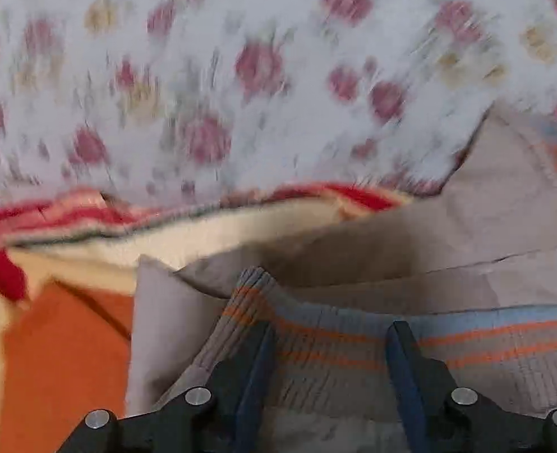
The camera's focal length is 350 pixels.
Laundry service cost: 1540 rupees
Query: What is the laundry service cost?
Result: 1540 rupees
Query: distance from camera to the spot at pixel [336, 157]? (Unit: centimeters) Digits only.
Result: 18
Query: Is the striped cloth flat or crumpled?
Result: The striped cloth is crumpled.
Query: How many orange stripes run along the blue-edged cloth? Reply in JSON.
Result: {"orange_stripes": 2}
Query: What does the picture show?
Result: A dark gripper reaches toward a crumpled grey-brown cloth with blue and orange stripes, with orange fabric beside it and a white floral cloth behind.
